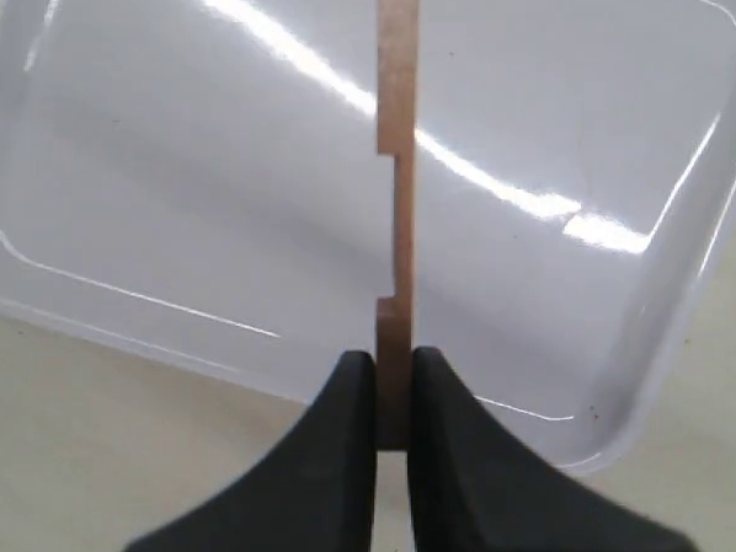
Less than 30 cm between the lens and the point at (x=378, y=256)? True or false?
True
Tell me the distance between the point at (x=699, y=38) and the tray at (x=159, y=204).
~19.5 cm
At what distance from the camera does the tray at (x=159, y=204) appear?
~21.4 cm
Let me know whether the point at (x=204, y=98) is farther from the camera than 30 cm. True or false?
False
